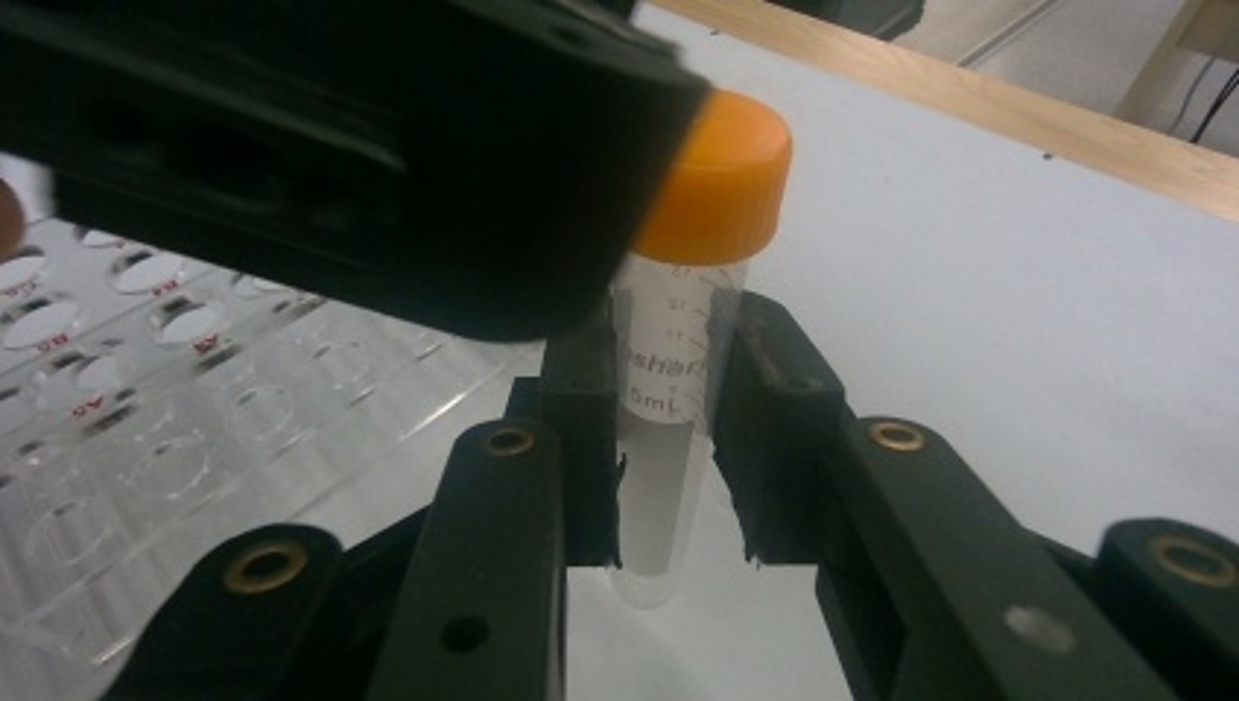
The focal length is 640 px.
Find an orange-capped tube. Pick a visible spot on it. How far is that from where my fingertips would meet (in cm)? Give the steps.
Where the fingertips would meet: at (668, 399), depth ≈ 11.2 cm
Orange-capped tube: at (711, 220), depth ≈ 6.6 cm
Ahead = object depth - fingertip depth = 6.6 - 11.2 = -4.6 cm
Right of the fingertips ≈ 0.1 cm
Down from the fingertips ≈ -2.2 cm
Straight-line distance = √(ahead² + right² + down²) = √((-4.6)² + 0.1² + (-2.2)²) = 5.1 cm
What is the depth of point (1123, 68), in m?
1.754
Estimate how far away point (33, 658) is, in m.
0.159
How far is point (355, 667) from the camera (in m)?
0.061
